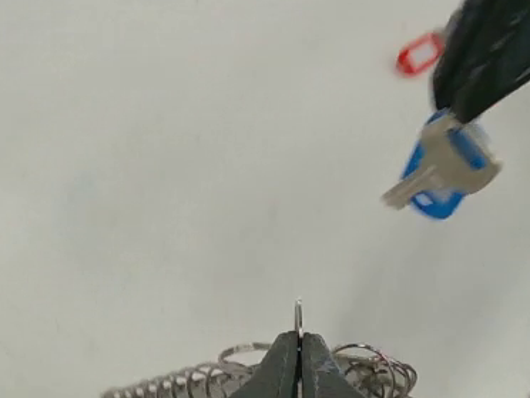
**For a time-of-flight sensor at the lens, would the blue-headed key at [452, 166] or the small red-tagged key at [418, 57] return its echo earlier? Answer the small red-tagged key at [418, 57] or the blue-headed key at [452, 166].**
The blue-headed key.

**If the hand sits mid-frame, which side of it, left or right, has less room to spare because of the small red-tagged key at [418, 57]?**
Right.

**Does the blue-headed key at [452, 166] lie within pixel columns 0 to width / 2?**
No.

